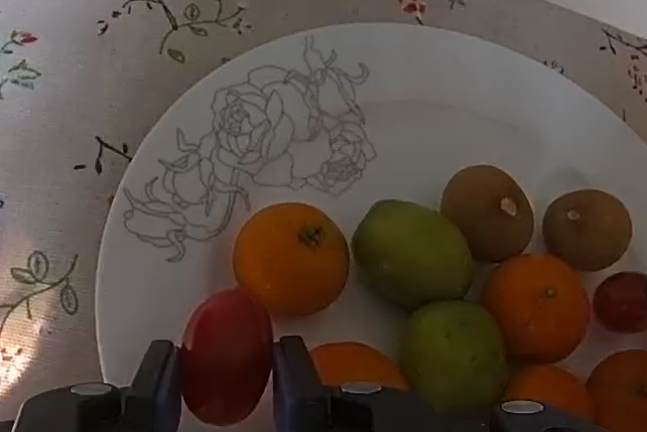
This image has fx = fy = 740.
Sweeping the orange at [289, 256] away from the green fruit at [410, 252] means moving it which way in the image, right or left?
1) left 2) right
1
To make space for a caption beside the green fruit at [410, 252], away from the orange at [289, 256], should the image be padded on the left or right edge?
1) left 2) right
2
